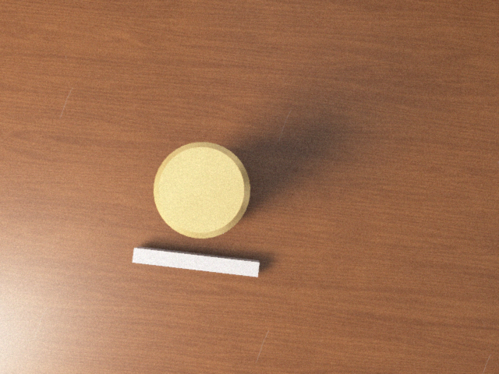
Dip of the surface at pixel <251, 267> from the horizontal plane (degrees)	0°
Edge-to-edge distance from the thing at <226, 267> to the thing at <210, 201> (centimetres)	2.2cm
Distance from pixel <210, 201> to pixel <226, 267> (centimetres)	12.0cm
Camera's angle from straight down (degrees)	2°
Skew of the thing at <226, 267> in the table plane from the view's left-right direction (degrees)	7°
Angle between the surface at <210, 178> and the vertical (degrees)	90°
